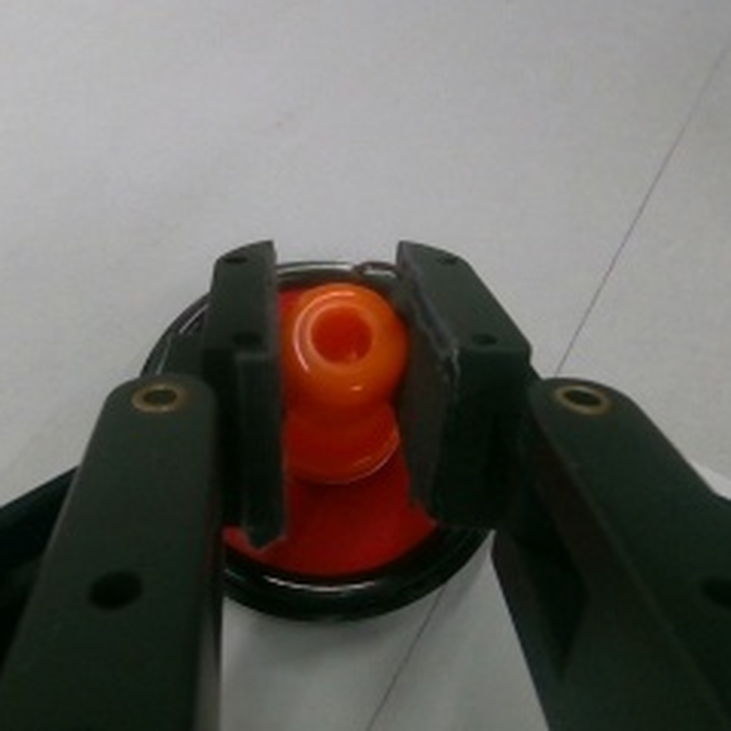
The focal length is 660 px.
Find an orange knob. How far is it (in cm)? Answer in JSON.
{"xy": [339, 327], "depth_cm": 10.4}
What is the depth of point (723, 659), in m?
0.045
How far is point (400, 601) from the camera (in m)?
0.106
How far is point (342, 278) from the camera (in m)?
0.125
